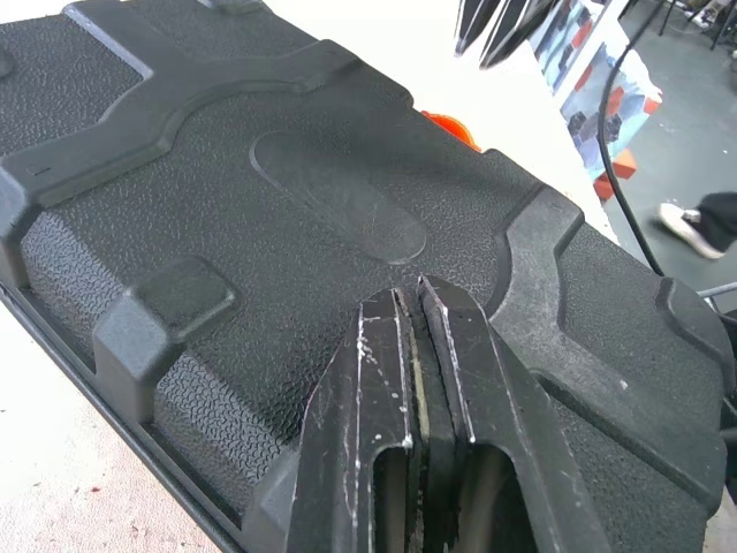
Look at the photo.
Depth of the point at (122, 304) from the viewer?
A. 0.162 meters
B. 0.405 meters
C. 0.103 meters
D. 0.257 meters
C. 0.103 meters
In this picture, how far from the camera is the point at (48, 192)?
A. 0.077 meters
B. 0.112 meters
B. 0.112 meters
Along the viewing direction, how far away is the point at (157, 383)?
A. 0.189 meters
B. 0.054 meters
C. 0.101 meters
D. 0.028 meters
C. 0.101 meters
